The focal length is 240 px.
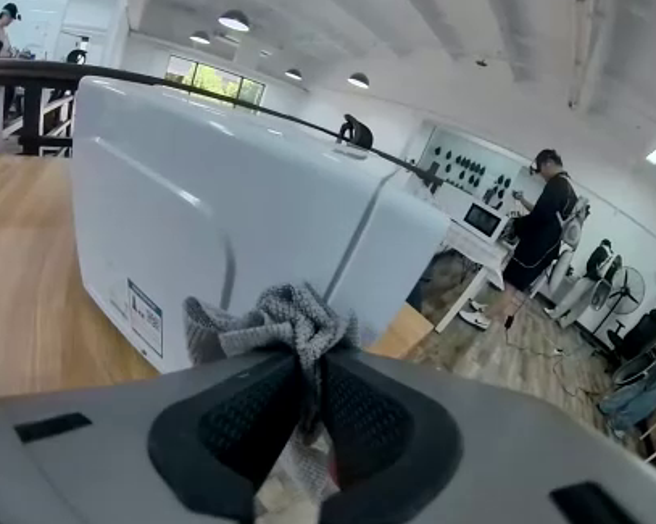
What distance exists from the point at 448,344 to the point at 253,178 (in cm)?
209.0

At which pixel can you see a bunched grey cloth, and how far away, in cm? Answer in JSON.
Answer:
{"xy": [271, 321], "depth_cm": 10.6}

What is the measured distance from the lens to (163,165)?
0.373 feet

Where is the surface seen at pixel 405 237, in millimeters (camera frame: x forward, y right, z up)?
(89, 29, 9)

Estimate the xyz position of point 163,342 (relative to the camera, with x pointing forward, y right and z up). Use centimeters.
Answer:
(18.1, -13.7, -7.2)

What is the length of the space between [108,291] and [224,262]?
0.603 feet

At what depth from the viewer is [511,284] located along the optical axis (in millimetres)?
1895

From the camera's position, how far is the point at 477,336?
6.719 ft

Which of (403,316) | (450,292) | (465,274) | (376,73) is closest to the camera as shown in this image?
(403,316)

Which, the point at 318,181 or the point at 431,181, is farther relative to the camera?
the point at 431,181

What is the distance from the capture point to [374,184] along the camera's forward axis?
0.088 metres

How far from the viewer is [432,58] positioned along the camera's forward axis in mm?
4214

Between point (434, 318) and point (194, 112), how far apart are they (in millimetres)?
2280

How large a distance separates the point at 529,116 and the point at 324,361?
226.61 inches

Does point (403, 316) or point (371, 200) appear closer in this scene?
point (371, 200)

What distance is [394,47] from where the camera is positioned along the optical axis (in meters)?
4.320

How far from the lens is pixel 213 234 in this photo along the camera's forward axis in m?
0.117

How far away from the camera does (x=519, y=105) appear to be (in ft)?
11.287
